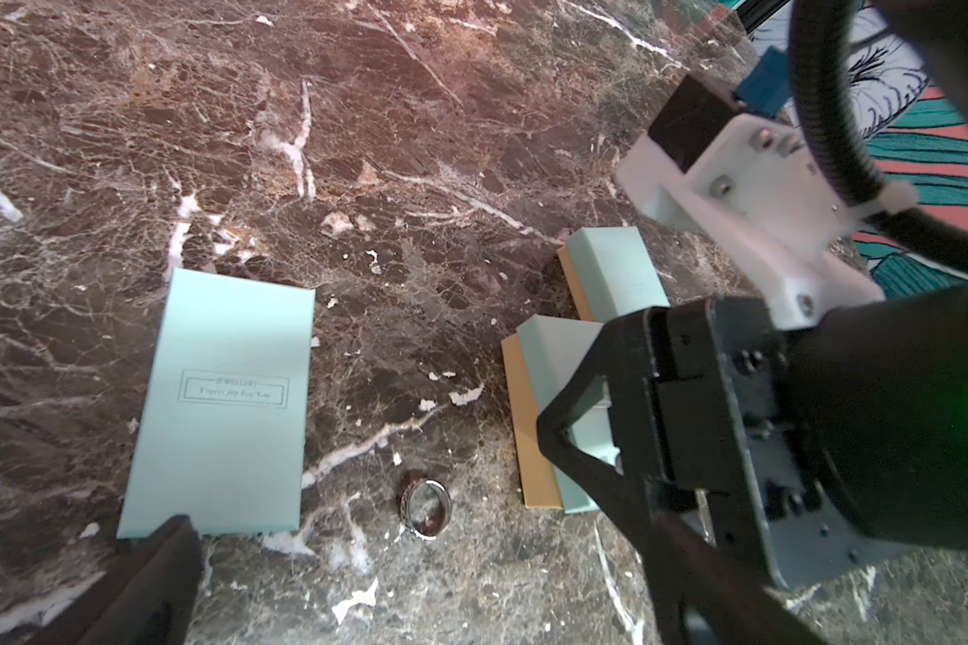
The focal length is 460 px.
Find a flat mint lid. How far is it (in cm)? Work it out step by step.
Location: (221, 404)
Edges: (144, 402), (304, 429)
Apparent span = sqrt((304 - 144)^2 + (429 - 402)^2) = 162 px
True span ≈ 5.1 cm
Distance = focal length * true span / apparent span = 460 * 5.1 / 162 = 14.5 cm
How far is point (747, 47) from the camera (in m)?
0.617
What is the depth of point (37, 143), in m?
0.184
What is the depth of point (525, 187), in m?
0.306
